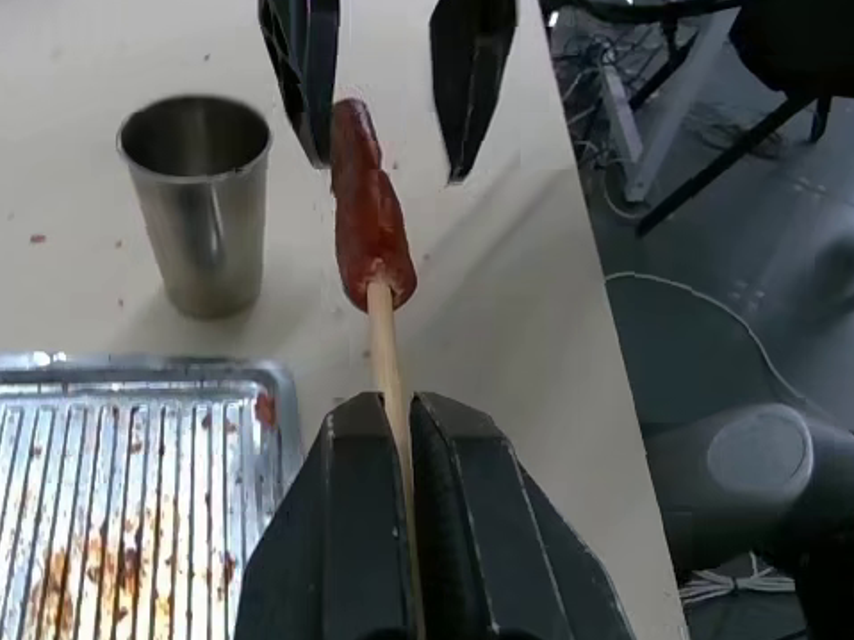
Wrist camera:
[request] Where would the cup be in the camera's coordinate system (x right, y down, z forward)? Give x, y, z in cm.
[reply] -6.4, -9.6, 30.5
